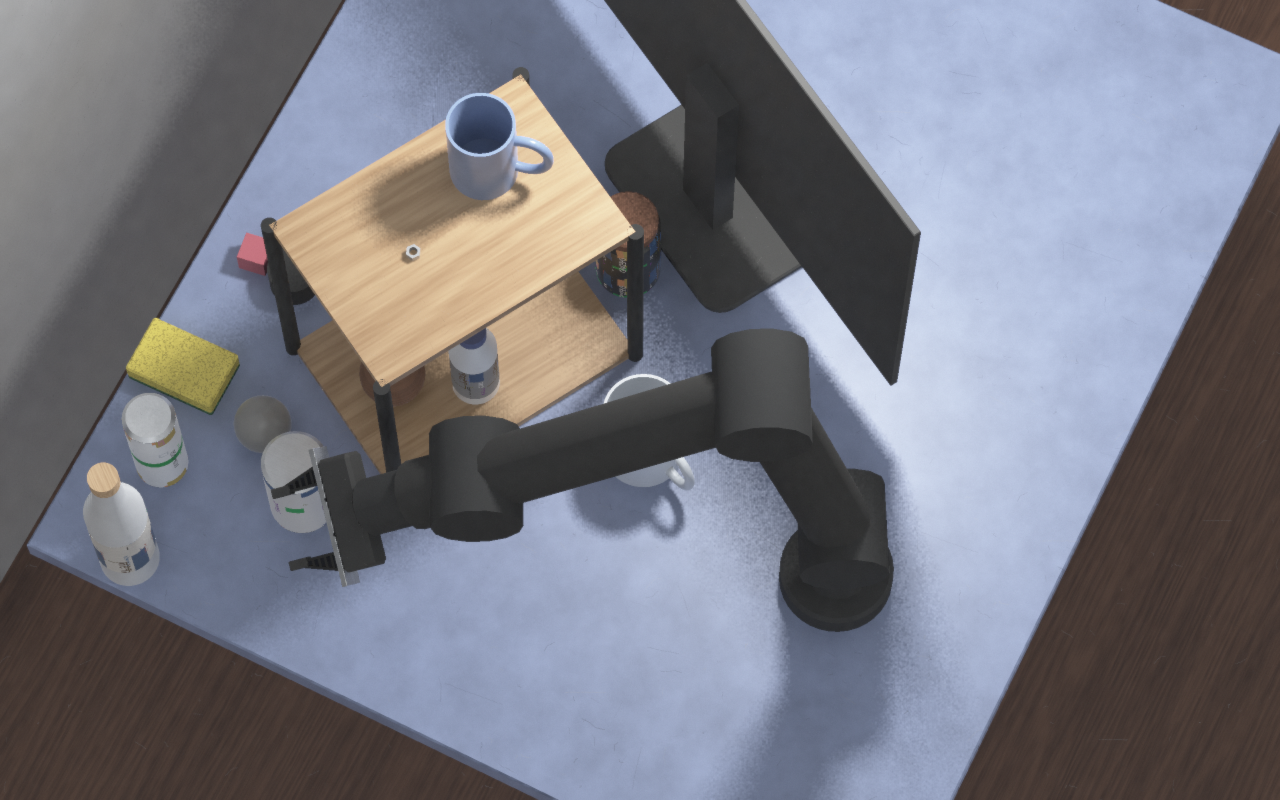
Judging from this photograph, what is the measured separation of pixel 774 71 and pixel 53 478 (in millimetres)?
1400

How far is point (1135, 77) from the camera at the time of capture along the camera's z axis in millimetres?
4383

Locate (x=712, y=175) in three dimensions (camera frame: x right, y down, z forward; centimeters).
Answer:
(7.3, -22.5, 419.0)

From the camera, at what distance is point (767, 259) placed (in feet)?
14.094

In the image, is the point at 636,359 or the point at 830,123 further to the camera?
the point at 636,359

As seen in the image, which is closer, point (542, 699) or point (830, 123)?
point (830, 123)

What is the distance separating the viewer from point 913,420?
13.917 feet

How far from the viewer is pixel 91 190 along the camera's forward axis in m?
4.621

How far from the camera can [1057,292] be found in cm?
429.4

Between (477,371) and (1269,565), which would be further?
(1269,565)

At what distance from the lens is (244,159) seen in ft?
16.824

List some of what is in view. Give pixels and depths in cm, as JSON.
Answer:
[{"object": "can", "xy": [283, 470], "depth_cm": 409.1}, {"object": "sponge", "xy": [183, 366], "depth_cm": 423.4}]

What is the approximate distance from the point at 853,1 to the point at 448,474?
85.2 cm

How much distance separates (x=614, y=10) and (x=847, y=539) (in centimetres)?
65.1

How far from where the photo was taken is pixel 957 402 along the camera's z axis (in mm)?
4249

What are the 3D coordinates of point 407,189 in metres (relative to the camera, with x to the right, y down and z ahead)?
(-0.222, -0.201, 3.994)

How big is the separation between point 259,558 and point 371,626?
13.4 cm

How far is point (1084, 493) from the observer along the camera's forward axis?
4.213 m
